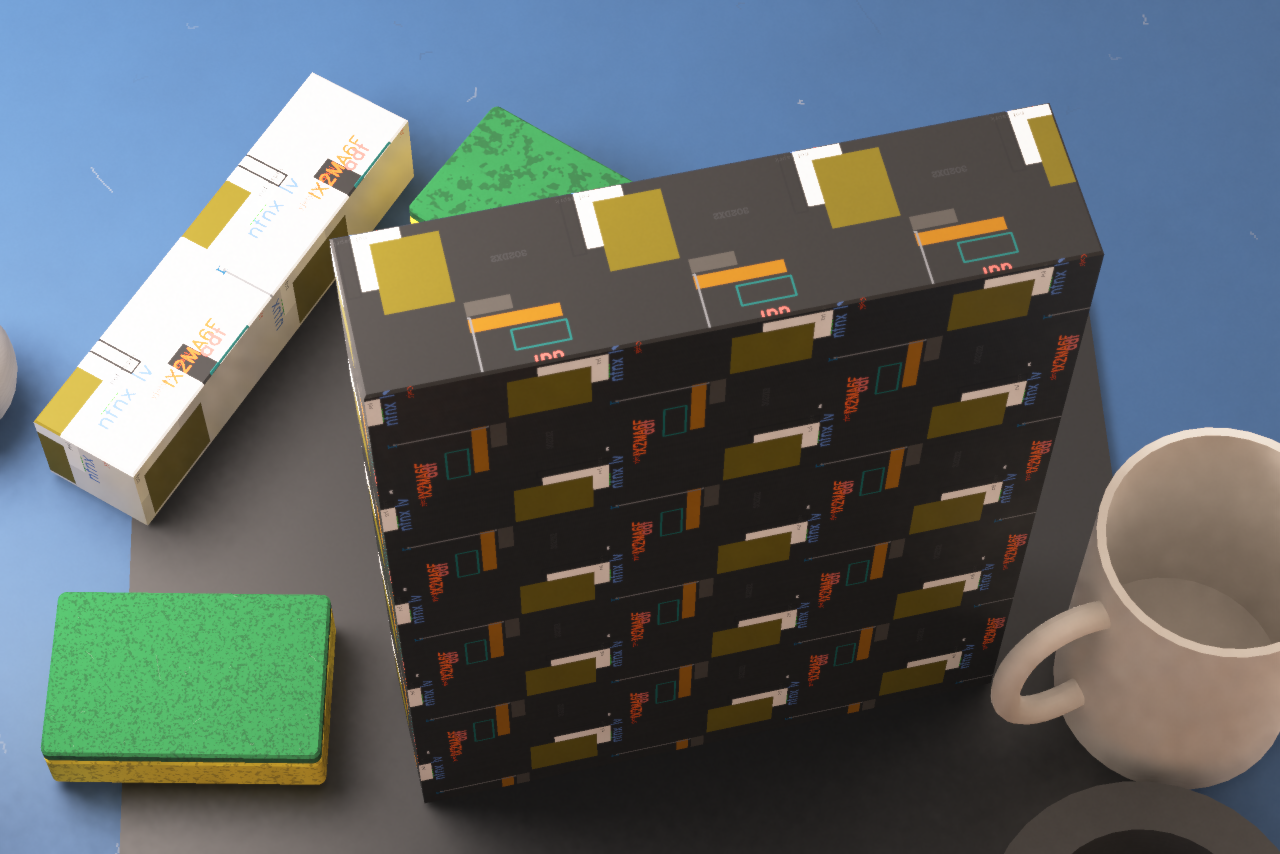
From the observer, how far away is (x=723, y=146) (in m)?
1.19

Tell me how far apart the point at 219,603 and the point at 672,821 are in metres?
0.18

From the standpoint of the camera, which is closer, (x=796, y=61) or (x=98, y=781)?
(x=98, y=781)

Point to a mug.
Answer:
(1194, 584)

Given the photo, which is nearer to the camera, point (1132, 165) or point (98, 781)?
point (98, 781)

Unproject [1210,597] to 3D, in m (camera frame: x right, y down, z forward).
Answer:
(0.208, 0.062, 1.090)

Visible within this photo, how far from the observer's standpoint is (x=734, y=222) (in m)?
0.83

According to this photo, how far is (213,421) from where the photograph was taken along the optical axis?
1.11 metres

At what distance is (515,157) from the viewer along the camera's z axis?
3.739 ft

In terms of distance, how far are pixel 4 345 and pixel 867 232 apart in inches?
15.90

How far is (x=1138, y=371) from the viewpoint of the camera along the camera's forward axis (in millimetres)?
1144

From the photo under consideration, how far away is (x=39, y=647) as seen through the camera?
3.559 ft

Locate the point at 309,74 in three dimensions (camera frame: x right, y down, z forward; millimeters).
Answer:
(-133, -142, 1209)

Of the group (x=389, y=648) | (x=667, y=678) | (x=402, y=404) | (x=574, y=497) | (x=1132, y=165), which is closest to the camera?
(x=402, y=404)

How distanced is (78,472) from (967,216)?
0.41 m

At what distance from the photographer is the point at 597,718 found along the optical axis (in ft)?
3.36

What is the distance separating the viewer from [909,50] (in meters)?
1.22

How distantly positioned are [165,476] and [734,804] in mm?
241
